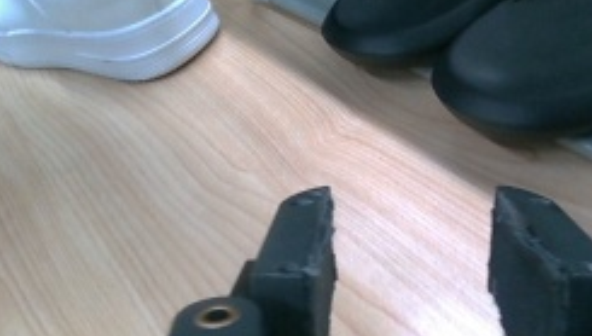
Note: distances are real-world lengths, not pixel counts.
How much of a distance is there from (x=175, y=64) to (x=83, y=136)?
0.244 ft

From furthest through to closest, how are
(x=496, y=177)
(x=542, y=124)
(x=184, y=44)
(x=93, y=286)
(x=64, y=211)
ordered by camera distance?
(x=184, y=44)
(x=64, y=211)
(x=93, y=286)
(x=496, y=177)
(x=542, y=124)

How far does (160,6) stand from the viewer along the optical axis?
13.83 inches

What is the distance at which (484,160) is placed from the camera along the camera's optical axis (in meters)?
0.231

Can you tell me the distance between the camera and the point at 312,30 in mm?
358

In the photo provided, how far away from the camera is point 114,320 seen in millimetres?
238

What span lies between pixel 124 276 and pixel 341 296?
0.109 m

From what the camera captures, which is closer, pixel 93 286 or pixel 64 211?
pixel 93 286

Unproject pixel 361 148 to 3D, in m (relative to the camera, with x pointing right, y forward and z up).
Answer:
(0.033, 0.263, 0.010)

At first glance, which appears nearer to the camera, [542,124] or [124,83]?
[542,124]

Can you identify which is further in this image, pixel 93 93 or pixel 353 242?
pixel 93 93

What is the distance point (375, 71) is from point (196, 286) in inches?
6.14

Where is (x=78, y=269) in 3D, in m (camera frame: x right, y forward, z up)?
(-0.104, 0.269, -0.050)

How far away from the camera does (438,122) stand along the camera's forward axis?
0.258 metres

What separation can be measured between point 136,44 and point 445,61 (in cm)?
21.2

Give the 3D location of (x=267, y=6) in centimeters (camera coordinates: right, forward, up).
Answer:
(-1.9, 40.3, 11.9)

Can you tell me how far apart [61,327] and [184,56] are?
0.632ft

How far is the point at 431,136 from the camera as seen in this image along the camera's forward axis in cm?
25.2

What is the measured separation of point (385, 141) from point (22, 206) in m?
0.210

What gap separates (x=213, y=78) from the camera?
0.354 m

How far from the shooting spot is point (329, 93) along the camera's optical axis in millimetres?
304

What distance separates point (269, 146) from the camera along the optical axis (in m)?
0.288

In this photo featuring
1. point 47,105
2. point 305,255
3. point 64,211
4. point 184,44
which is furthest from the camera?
point 47,105
